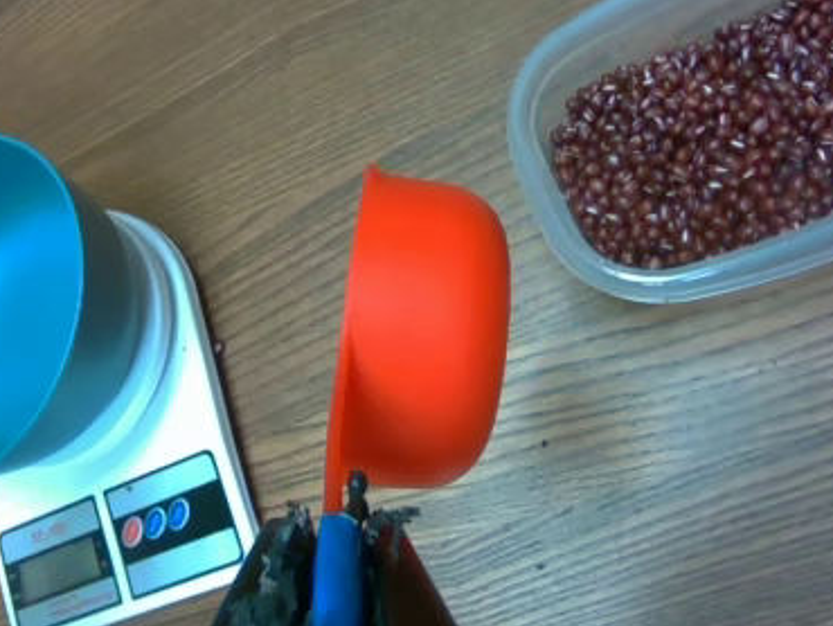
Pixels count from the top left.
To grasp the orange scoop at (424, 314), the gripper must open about 27 mm.
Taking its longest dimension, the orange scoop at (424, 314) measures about 53 mm.
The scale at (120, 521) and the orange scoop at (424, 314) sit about 306 mm from each other.
